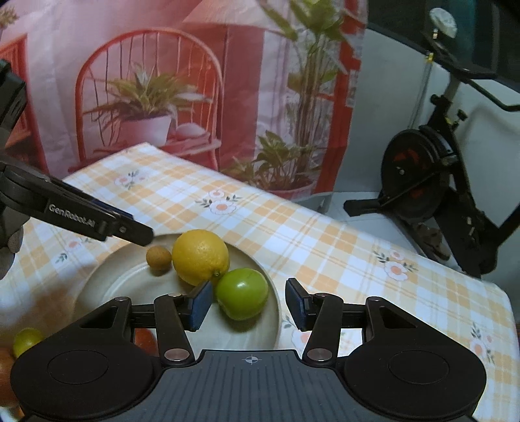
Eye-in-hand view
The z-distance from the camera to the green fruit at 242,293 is 20 centimeters.
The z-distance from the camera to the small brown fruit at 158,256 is 25 centimeters.
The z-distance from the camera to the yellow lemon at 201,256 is 21 centimeters.
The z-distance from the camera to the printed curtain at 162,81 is 52 centimeters.
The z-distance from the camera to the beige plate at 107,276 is 23 centimeters.
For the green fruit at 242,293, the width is 5 centimeters.
